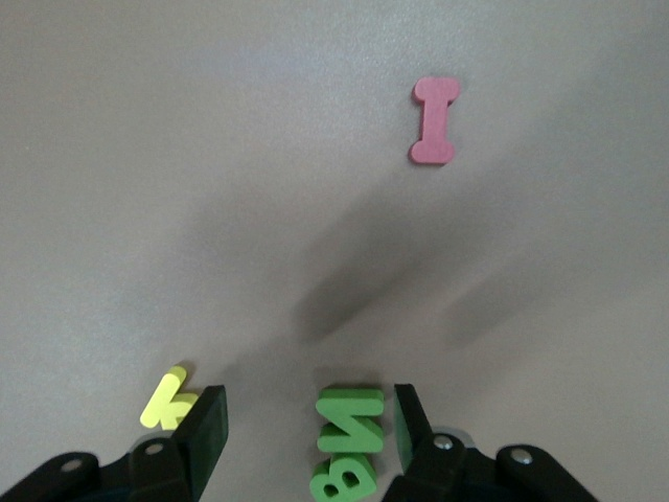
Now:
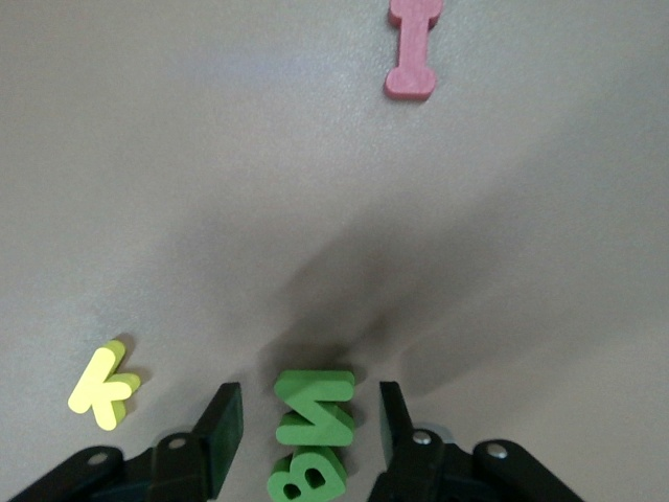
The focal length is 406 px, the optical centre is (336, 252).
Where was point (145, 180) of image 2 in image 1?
[204, 232]
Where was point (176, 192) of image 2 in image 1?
[230, 243]
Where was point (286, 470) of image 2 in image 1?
[326, 472]
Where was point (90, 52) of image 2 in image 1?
[157, 128]
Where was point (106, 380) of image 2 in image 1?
[171, 400]
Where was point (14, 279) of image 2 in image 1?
[91, 316]
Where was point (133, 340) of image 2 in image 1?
[193, 365]
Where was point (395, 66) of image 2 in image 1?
[419, 139]
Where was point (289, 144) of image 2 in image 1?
[327, 202]
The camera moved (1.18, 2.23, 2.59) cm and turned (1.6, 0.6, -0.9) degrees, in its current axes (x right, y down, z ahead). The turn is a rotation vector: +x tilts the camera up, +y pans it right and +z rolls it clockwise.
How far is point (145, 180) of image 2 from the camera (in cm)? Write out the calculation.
Same point in image 1: (204, 232)
Lens distortion: small
Without the rotation = (204, 232) rotated by (-1.6, -0.6, 0.9) degrees = (200, 241)
Shift in y = 241 − 180 = 61 px
Pixels from centre = 241 − 252 = -11 px
Depth = (focal length × move down − pixels from centre × move ahead) / shift = (406 × 2.23 − (-11) × 2.59) / 61 = (905.38 − (-28.49)) / 61 = 933.87 / 61 = 15.3 cm
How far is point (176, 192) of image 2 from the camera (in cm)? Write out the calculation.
Same point in image 1: (230, 243)
Lens distortion: small
Without the rotation = (230, 243) rotated by (-1.6, -0.6, 0.9) degrees = (226, 253)
Shift in y = 253 − 192 = 61 px
Pixels from centre = 253 − 252 = 1 px
Depth = (focal length × move down − pixels from centre × move ahead) / shift = (406 × 2.23 − 1 × 2.59) / 61 = (905.38 − 2.59) / 61 = 902.79 / 61 = 14.8 cm
